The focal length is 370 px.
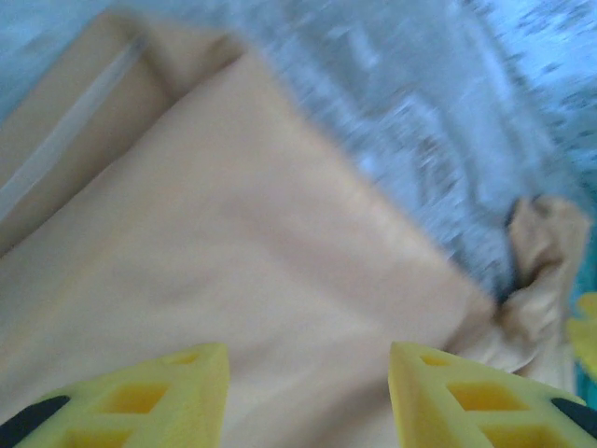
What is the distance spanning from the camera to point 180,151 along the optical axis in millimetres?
146

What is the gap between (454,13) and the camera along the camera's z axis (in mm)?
271

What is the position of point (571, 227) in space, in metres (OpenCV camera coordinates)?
(0.257, 0.003, 0.346)

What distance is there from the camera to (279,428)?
0.18m

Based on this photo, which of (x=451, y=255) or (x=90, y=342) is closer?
(x=90, y=342)

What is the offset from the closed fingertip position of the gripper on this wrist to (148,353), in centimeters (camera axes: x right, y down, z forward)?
(-6.0, 1.4, 4.6)

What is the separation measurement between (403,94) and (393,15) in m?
0.05

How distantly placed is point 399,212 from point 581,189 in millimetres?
366

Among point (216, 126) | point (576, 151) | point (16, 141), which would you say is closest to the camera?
point (16, 141)

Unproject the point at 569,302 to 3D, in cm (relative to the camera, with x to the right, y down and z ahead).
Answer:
(25.8, 7.6, 35.0)

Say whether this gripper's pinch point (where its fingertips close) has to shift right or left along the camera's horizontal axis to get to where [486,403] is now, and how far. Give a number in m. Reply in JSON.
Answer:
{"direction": "right", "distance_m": 0.034}

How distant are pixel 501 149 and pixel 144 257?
0.999ft

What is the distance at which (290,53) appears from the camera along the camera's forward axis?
0.586 feet

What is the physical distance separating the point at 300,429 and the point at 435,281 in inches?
5.30

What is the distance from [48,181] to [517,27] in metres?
0.37

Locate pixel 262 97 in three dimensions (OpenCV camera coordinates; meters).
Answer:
(-0.019, -0.059, 0.169)

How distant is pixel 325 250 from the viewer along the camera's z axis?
0.19 metres

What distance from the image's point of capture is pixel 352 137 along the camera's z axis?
0.20 meters

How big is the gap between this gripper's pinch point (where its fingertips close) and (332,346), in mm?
109

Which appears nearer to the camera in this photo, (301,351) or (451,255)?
(301,351)

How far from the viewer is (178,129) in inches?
5.71

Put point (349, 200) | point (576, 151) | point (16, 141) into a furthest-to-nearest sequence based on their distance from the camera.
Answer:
point (576, 151) → point (349, 200) → point (16, 141)

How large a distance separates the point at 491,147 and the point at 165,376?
1.030ft

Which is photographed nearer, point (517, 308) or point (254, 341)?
point (254, 341)

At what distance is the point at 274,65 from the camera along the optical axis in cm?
17.3

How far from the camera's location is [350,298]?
205mm

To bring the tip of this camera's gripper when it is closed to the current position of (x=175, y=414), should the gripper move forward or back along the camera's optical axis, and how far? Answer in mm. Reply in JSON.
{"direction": "back", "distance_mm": 33}
